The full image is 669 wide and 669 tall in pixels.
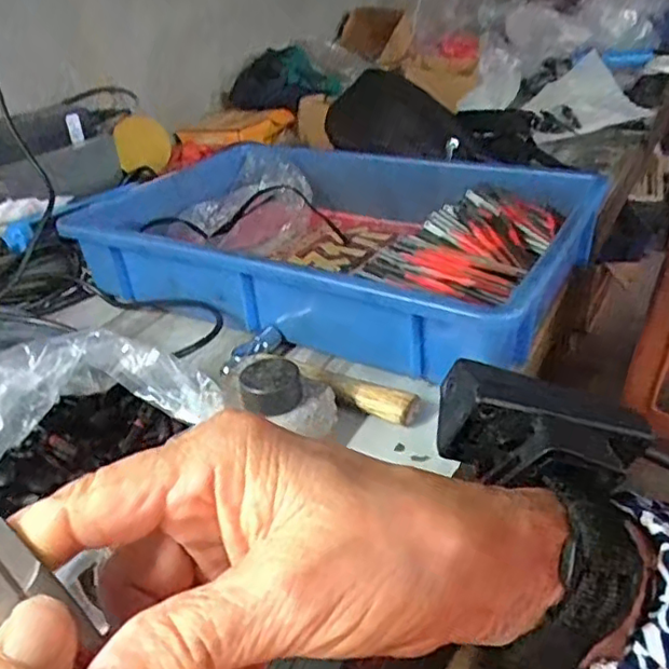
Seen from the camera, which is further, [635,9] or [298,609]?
[635,9]

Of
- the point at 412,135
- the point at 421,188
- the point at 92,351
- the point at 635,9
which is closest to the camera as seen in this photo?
the point at 92,351

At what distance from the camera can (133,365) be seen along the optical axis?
417 millimetres

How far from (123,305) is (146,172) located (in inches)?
9.16

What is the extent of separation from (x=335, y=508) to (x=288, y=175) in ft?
2.02

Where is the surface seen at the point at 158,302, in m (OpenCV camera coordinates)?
(-0.160, -0.029, 0.591)

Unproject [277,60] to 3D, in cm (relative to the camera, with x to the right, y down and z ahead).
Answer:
(-8.7, -42.2, 100.5)

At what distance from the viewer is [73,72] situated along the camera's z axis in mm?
793

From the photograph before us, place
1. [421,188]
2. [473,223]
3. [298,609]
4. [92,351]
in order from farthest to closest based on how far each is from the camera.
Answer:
[421,188]
[473,223]
[92,351]
[298,609]

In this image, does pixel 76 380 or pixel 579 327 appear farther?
pixel 579 327

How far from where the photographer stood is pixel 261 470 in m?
0.17

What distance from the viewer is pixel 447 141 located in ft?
2.66

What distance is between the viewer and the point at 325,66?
3.909 ft

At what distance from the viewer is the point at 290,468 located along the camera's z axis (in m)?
0.17

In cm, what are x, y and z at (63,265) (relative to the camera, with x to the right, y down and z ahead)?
(-26.4, -6.7, 63.2)

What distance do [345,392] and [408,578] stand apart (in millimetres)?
289

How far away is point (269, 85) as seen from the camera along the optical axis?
1.03 meters

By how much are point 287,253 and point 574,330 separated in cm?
116.4

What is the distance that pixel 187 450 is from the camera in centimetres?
17.1

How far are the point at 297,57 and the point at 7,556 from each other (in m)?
0.97

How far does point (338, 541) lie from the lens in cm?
15.7

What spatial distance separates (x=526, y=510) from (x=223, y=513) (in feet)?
0.27

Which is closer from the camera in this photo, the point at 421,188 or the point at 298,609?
the point at 298,609
